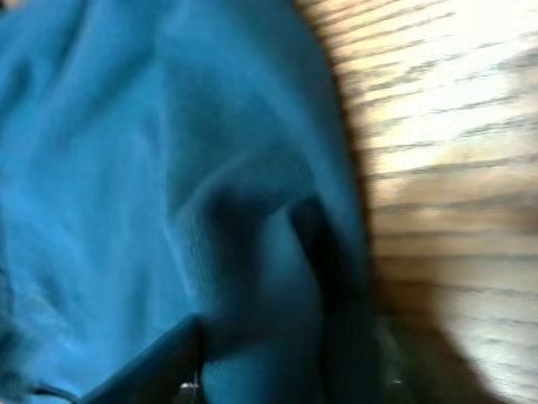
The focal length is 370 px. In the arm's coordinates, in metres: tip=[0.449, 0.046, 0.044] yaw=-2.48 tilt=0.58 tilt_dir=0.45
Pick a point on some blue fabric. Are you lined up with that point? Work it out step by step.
Blue fabric: pixel (225, 214)
Where the gripper would land: (360, 264)
Gap right in the picture ≈ -0.047 m
Gap up in the picture ≈ 0.015 m
Picture right, in the arm's axes = (cos(yaw), sin(yaw)) = (cos(-2.48), sin(-2.48)) = (-0.789, -0.614)
Picture up, in the arm's axes = (-sin(yaw), cos(yaw)) = (0.614, -0.789)
Move = gap right × picture right + gap up × picture up = -0.047 × (-0.789, -0.614) + 0.015 × (0.614, -0.789) = (0.046, 0.017) m
New position = tip + move = (0.449, 0.046) + (0.046, 0.017) = (0.495, 0.063) m
Distance to move = √(0.046² + 0.017²) = 0.049 m
Lined up (within 0.02 m)? 0.049 ≥ 0.02, so no
